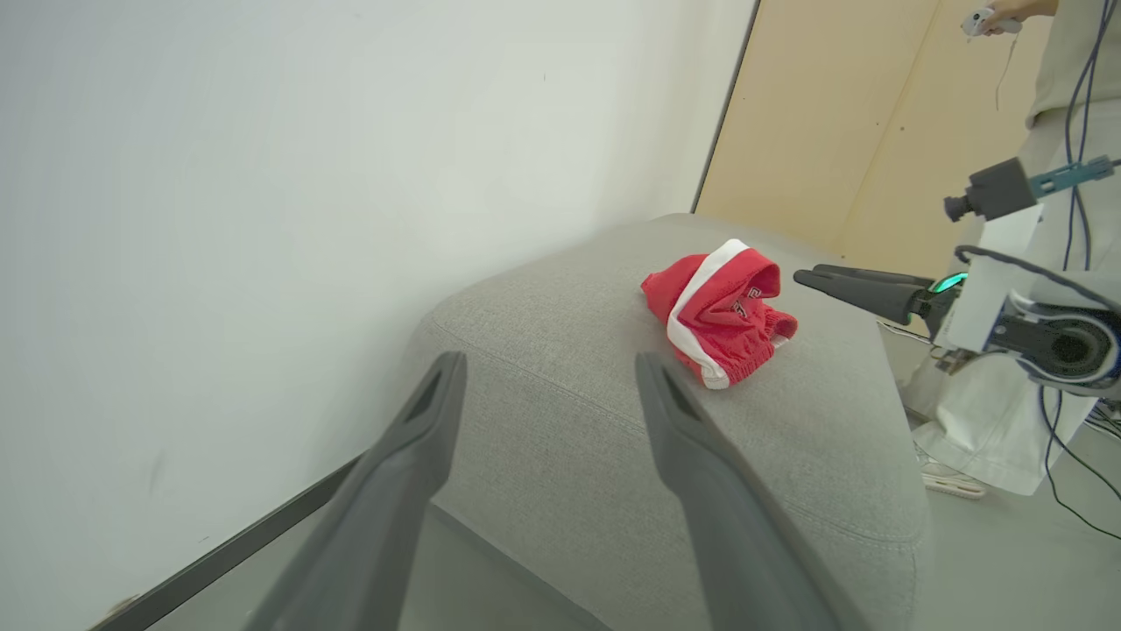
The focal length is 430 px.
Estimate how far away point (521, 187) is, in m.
0.70
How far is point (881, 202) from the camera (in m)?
1.52
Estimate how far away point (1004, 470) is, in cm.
75.5
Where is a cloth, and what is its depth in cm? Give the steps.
Position in the image: (725, 331)
Endpoints: (670, 341), (779, 283)
Apparent size = √((779 - 670)² + (341 - 283)²) = 123 px
Physical size ≈ 10.9 cm
Depth = focal length · physical size / apparent size = 430 · 10.9 / 123 = 38.1 cm
